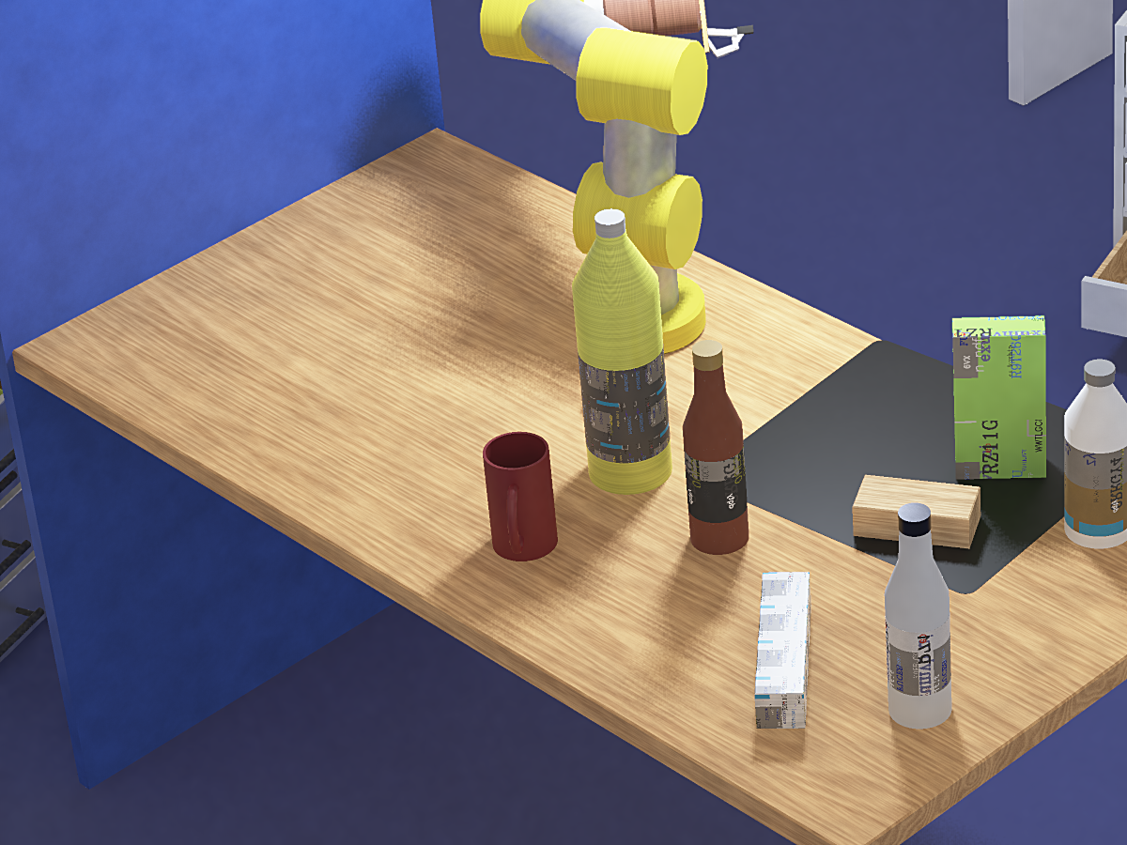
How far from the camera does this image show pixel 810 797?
342.4 centimetres

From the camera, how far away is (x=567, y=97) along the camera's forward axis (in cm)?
584.9

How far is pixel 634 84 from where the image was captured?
3.920 meters

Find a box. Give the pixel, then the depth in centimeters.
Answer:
(783, 651), 353.8 centimeters

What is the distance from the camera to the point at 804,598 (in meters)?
3.604

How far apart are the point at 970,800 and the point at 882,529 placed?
2.433ft

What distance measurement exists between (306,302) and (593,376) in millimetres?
543

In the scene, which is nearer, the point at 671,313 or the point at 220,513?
the point at 671,313

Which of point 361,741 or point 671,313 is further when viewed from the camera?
point 361,741

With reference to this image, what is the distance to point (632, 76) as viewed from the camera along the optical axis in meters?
3.922

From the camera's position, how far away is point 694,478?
12.148 ft

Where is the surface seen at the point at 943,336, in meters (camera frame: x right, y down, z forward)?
(0.534, -0.121, 5.201)

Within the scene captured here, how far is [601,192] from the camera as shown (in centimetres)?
399.3

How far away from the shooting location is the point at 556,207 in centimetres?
433.3

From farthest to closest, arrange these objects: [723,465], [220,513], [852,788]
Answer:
[220,513]
[723,465]
[852,788]

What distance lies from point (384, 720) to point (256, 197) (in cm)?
69.3

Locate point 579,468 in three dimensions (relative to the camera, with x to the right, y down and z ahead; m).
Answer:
(0.017, 0.048, 3.891)

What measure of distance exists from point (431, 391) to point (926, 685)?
2.618ft

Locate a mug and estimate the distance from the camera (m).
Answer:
(520, 496), 3.716 m
